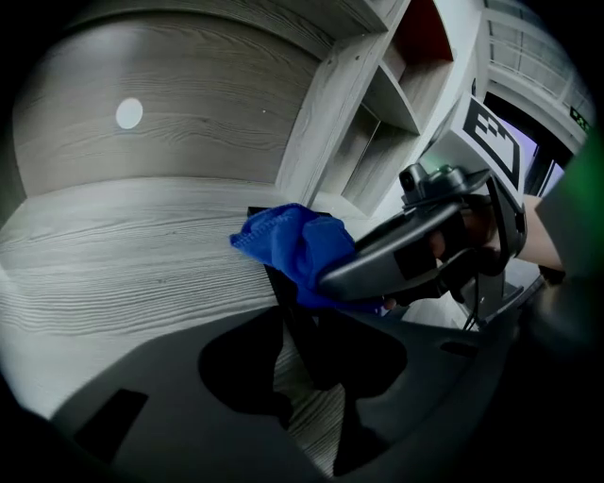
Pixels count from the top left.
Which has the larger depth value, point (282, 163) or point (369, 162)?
Of the two, point (282, 163) and point (369, 162), the farther is point (369, 162).

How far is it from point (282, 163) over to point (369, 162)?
The distance separating point (282, 163) and point (369, 162) is roughly 27.3 centimeters.

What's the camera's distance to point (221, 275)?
The distance between the lens and point (221, 275) is 11.1 centimeters.

